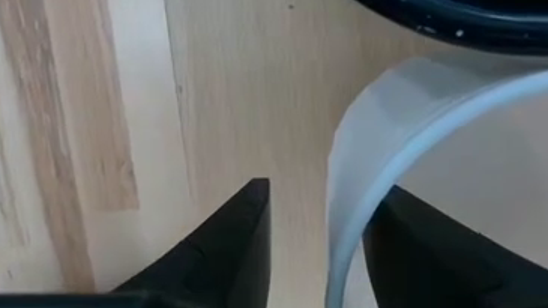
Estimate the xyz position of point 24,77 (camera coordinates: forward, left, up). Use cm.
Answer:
(32.7, 17.1, 5.3)

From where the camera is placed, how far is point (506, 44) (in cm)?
7.1

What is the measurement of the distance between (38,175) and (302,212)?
244 mm

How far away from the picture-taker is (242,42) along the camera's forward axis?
0.539 feet

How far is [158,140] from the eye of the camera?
0.332 m

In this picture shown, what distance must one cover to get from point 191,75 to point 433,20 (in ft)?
0.366

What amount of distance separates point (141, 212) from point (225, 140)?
0.195 meters

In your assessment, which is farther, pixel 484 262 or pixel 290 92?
pixel 290 92

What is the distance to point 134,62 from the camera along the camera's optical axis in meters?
0.318

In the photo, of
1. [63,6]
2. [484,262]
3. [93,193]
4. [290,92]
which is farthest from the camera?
[93,193]

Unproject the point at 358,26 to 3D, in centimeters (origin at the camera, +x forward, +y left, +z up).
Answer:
(16.0, -2.8, 4.3)

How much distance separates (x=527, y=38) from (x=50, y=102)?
0.324 meters

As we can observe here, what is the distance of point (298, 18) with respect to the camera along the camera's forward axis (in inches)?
6.32

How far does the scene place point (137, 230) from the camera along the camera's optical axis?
13.84 inches

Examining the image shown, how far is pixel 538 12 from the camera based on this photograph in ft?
0.230

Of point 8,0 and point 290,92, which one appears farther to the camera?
point 8,0

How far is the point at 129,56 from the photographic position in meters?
0.317
